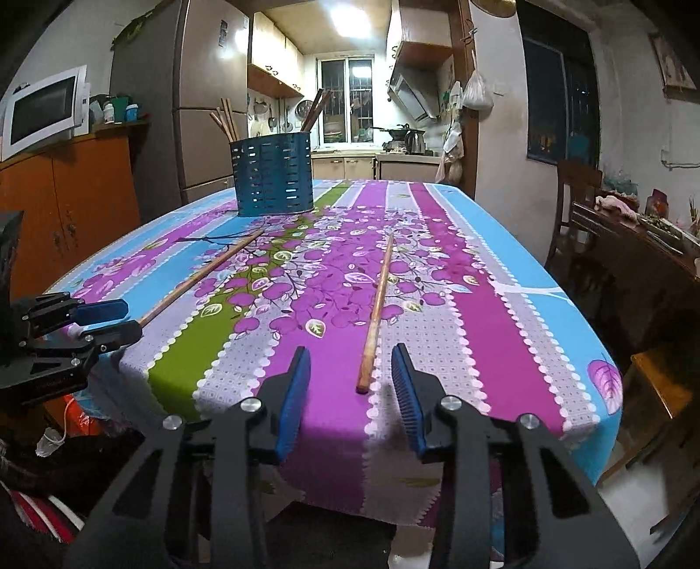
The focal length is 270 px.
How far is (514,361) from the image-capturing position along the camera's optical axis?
5.57 inches

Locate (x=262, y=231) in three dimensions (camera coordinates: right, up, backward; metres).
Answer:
(-0.128, 0.082, -0.362)

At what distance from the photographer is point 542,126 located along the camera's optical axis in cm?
118.1

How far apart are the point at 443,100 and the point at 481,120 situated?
80.5cm

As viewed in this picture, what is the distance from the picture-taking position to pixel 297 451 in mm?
119

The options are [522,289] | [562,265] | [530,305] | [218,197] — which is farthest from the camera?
[562,265]

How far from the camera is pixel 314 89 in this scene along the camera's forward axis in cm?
286.4

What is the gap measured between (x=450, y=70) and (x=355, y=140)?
2.070 metres

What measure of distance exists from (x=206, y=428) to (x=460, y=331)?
0.158m

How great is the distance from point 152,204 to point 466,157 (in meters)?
1.709

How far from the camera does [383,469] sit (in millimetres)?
114

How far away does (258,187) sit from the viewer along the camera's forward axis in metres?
0.420

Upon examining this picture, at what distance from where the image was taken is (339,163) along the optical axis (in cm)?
297.9

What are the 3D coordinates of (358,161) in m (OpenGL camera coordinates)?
(0.083, 1.527, -2.944)

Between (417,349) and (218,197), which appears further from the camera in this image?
(218,197)

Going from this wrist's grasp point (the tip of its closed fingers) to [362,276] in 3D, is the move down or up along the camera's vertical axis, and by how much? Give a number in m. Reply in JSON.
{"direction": "up", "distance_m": 0.048}

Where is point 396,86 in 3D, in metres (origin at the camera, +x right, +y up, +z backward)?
(0.461, 2.107, -2.166)

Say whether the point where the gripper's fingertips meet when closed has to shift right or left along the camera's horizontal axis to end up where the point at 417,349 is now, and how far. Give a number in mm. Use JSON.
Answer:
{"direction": "right", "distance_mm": 39}

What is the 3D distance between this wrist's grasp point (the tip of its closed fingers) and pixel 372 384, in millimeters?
18

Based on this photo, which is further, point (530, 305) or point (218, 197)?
point (218, 197)

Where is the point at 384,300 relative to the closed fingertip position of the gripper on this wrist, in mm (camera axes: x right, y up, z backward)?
(24, 29, -76)

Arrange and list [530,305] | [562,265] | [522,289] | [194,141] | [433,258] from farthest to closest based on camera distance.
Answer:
[562,265]
[194,141]
[433,258]
[522,289]
[530,305]

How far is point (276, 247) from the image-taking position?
0.309 metres

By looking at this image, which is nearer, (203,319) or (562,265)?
(203,319)

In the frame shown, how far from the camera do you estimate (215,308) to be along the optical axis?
200mm

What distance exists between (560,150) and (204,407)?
85.83 inches

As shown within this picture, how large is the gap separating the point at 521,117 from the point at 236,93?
165.7 centimetres
